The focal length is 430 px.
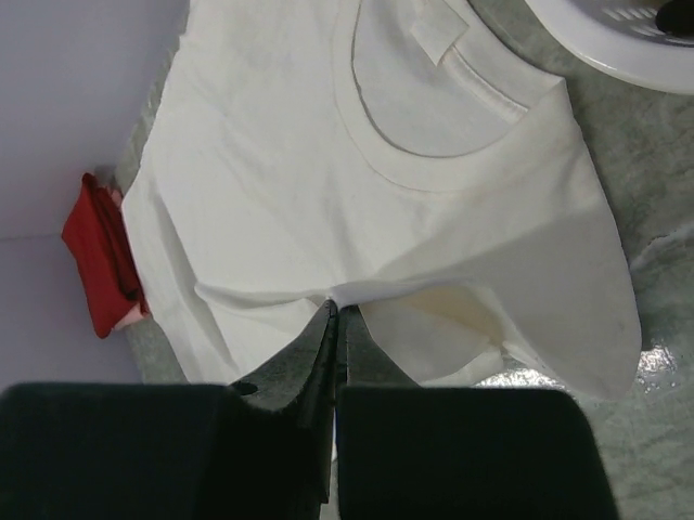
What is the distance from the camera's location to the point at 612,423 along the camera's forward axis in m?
0.229

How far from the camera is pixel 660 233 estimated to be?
0.643 feet

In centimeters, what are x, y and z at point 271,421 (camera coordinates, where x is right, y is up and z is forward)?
(-0.9, -1.7, 4.4)

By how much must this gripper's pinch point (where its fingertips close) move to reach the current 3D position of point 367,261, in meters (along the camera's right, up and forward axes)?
(0.014, 0.016, 0.184)

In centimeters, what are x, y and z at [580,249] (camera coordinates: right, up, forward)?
(11.6, 0.4, 21.8)

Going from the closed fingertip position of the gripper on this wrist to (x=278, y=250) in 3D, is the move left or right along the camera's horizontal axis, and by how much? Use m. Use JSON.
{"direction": "left", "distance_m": 0.070}

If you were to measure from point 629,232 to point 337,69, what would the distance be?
22.1 cm

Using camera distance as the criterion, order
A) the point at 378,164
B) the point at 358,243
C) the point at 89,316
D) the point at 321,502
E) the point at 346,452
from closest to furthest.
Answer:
1. the point at 346,452
2. the point at 321,502
3. the point at 378,164
4. the point at 358,243
5. the point at 89,316

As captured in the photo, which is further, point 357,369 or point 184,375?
point 184,375

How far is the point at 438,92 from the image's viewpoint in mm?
261

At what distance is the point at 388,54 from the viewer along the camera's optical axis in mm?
280

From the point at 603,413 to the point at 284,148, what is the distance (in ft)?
0.999

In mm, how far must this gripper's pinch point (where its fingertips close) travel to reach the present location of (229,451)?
114

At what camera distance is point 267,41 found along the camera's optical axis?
0.363m

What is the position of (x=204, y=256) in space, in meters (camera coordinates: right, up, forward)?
(-0.186, 0.002, 0.525)

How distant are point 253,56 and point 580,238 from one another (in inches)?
12.37

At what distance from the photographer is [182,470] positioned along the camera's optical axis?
30 millimetres

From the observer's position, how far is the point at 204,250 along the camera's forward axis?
52.2cm

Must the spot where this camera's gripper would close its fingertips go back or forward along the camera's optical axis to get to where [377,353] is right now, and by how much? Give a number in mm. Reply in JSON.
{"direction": "back", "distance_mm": 53}

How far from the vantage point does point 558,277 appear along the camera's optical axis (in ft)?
0.748

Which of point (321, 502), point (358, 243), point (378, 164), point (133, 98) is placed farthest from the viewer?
point (133, 98)

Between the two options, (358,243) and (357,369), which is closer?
(357,369)

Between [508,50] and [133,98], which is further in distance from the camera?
[133,98]

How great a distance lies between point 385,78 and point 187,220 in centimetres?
35.3

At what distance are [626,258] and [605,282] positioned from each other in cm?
1.5

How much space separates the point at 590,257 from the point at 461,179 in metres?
0.086

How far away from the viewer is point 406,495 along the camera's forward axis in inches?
1.15
